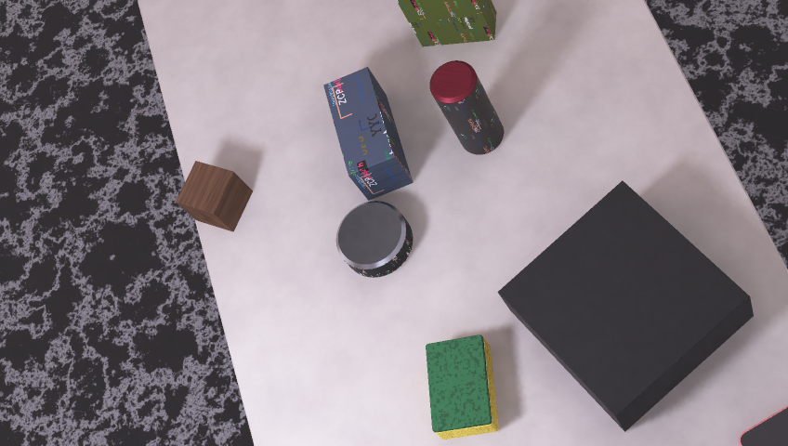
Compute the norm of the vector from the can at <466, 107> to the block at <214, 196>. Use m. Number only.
0.33
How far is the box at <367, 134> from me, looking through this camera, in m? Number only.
1.43
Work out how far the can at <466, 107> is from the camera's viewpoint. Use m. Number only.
1.35
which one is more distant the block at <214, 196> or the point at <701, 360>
block at <214, 196>
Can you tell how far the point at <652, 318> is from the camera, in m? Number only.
1.25
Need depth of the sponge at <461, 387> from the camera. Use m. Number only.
1.30
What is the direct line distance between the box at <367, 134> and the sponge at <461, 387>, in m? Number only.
0.32
